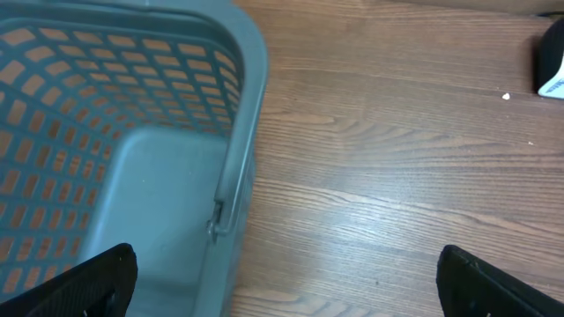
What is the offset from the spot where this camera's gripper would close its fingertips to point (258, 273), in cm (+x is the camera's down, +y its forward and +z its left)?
(13.6, 33.1, 3.7)

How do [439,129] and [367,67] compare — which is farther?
[367,67]

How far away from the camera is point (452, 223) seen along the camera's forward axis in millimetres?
428

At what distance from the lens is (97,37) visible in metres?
0.262

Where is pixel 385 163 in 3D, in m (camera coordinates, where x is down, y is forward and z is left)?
(0.006, 0.458, -0.162)

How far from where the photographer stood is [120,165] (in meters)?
0.466

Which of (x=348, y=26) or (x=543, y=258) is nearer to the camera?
(x=543, y=258)

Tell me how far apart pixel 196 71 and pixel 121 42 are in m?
0.073

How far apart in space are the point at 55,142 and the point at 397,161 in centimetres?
47.4

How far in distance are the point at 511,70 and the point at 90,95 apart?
0.657m

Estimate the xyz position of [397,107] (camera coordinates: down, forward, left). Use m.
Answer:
(-0.088, 0.482, -0.190)

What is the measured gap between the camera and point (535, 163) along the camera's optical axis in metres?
0.443

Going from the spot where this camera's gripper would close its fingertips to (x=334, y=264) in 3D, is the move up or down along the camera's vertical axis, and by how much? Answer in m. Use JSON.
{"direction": "down", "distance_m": 0.122}

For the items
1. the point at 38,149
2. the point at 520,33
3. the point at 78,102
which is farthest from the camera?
the point at 520,33

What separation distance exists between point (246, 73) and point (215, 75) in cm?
9.8

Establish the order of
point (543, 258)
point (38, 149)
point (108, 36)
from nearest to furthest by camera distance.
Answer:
1. point (108, 36)
2. point (38, 149)
3. point (543, 258)

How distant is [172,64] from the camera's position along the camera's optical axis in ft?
0.936

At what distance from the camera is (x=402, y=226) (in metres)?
0.431

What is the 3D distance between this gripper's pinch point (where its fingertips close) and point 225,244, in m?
0.092

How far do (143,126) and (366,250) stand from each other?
40.3 cm

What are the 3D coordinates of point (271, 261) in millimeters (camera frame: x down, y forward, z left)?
(152, 429, 18)

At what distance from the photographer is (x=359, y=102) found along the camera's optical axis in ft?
1.603

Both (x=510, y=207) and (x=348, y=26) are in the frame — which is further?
(x=348, y=26)

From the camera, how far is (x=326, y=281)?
0.418 m

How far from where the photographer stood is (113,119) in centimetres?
42.8

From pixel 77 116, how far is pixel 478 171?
0.585 meters

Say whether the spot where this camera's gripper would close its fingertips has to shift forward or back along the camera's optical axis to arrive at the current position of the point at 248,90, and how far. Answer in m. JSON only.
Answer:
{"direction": "forward", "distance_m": 0.100}
